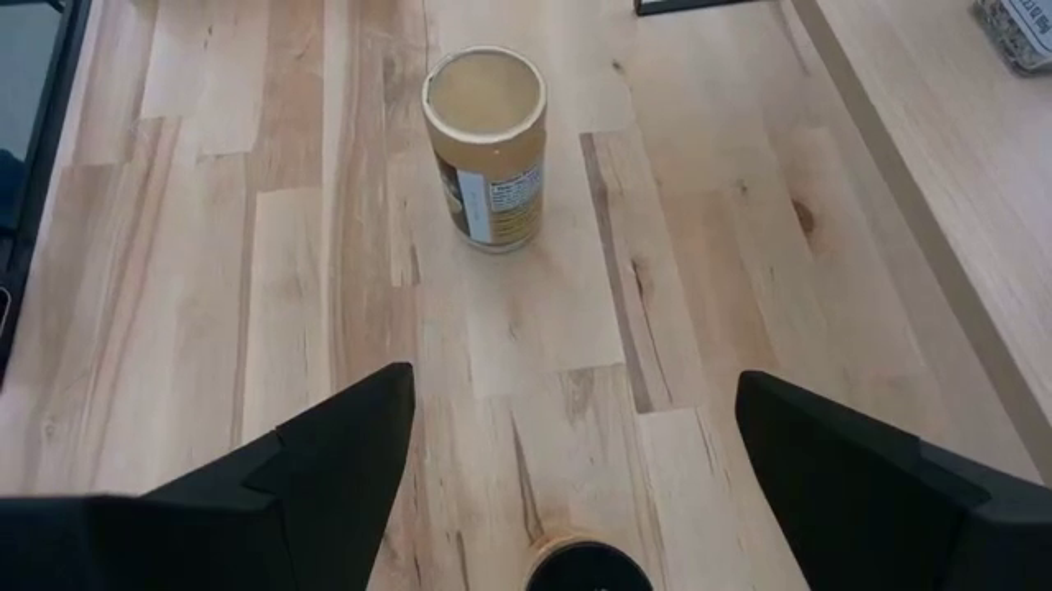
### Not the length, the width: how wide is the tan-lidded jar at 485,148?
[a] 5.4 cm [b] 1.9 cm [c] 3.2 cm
a

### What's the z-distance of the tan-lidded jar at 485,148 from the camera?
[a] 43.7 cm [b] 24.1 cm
b

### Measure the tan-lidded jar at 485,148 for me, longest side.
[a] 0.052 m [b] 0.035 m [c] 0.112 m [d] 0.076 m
c

